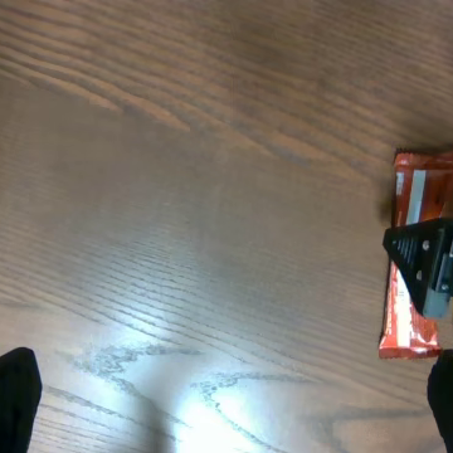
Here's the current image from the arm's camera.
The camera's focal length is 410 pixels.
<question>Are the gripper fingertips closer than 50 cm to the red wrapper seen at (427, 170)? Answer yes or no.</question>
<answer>Yes.</answer>
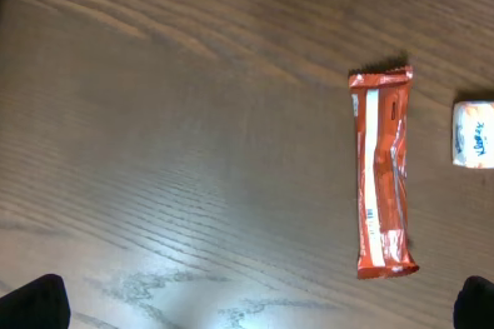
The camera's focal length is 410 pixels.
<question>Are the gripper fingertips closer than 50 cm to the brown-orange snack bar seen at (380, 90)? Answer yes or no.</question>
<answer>Yes.</answer>
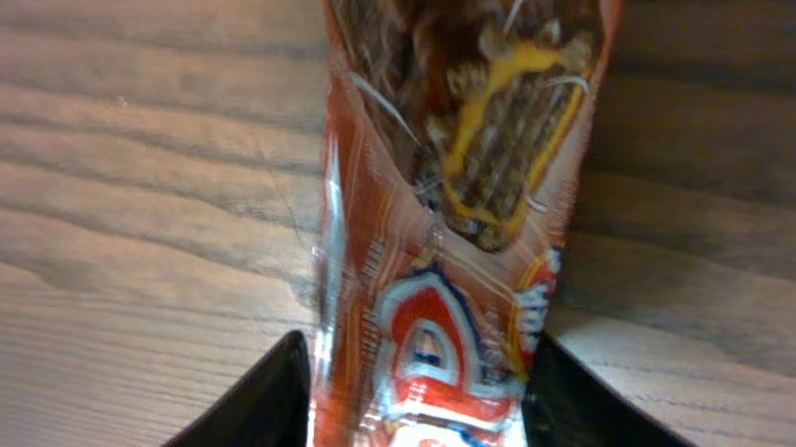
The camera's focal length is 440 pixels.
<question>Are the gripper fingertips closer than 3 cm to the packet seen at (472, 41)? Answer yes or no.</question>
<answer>No.</answer>
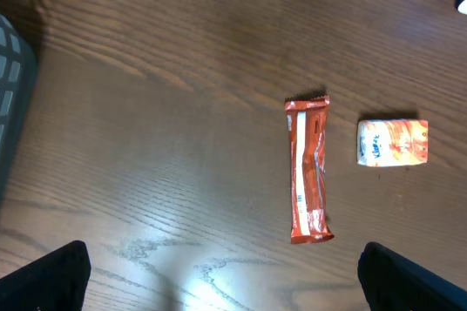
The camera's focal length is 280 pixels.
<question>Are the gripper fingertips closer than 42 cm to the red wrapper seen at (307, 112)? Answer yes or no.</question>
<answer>Yes.</answer>
